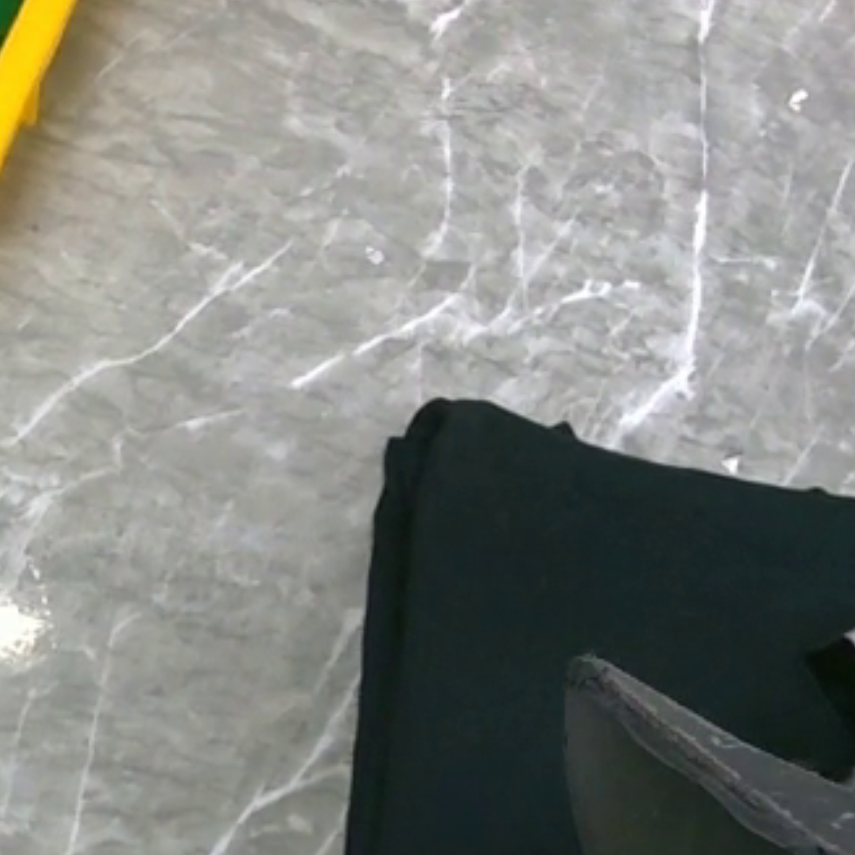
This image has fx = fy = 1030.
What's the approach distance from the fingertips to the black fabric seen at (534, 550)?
approx. 168mm
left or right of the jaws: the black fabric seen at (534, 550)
right
